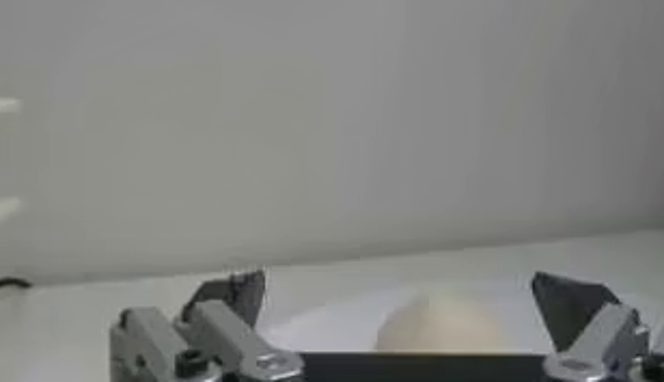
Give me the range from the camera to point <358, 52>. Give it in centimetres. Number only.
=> 63.2
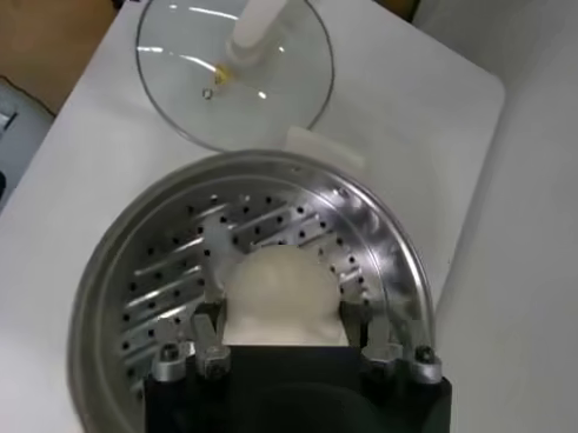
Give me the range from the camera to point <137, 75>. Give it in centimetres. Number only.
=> 51.8
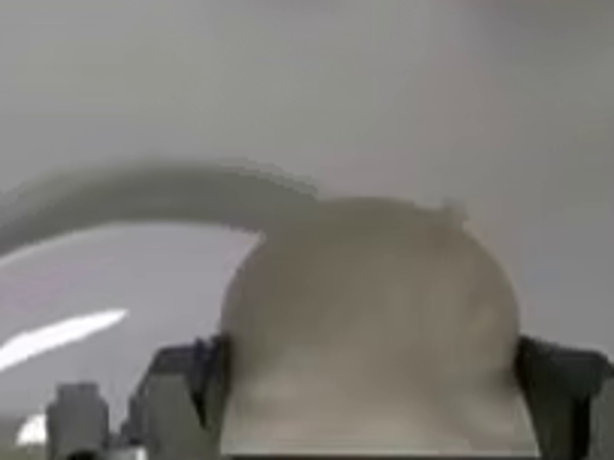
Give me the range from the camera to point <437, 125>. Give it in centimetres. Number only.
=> 45.0
